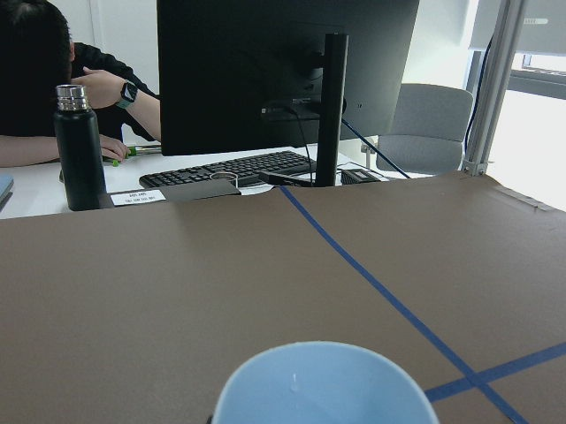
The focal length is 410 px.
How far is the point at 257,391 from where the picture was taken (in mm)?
184

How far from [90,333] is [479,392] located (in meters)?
0.303

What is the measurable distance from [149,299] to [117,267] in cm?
7.0

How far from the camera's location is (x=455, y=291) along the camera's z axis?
412 mm

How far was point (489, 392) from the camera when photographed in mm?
296

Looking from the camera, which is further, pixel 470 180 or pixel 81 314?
pixel 470 180

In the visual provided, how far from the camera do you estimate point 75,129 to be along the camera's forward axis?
70.8 centimetres

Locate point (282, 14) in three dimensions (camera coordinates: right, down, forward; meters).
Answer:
(-0.001, -0.319, 0.662)

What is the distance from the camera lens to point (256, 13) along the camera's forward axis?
25.24 inches

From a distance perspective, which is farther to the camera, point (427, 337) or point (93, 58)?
point (93, 58)

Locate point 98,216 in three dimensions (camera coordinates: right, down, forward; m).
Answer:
(-0.237, 0.008, 0.525)

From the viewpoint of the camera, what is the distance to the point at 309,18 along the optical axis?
0.690 metres

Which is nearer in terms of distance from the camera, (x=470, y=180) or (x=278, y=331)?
(x=278, y=331)

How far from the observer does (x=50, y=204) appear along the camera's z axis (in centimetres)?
78.7

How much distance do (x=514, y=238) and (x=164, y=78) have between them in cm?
54.1

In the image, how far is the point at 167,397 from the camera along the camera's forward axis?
0.910 ft

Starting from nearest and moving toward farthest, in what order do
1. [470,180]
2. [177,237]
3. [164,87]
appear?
[177,237] → [164,87] → [470,180]

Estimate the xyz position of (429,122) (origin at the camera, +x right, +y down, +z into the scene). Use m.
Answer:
(0.690, -0.417, 1.926)

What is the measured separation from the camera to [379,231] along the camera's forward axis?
1.729ft

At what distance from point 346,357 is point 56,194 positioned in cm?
81.7

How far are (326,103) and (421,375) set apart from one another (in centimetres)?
49.5

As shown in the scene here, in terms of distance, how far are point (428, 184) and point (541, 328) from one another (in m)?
0.373

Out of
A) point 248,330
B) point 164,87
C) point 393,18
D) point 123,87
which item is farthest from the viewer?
point 123,87
